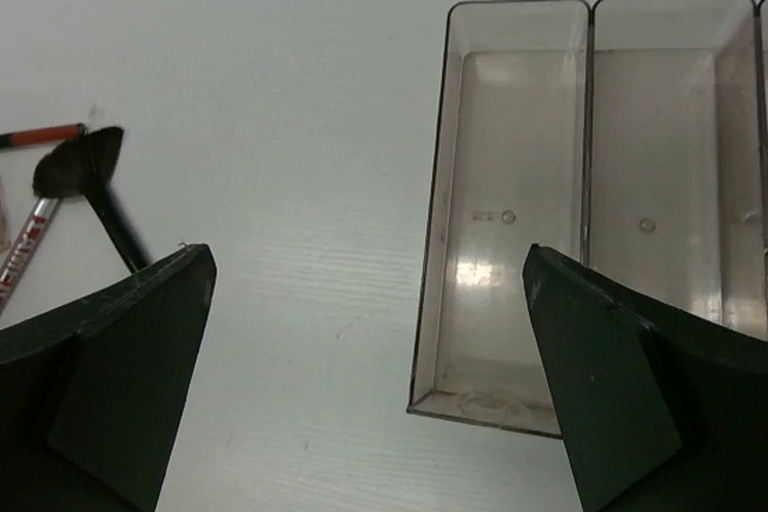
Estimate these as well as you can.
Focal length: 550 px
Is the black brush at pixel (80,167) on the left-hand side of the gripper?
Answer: yes
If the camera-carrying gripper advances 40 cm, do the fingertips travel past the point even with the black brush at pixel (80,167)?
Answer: yes
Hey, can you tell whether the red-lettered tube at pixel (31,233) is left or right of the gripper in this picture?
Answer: left
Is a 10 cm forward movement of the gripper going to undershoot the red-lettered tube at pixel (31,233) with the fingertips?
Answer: yes
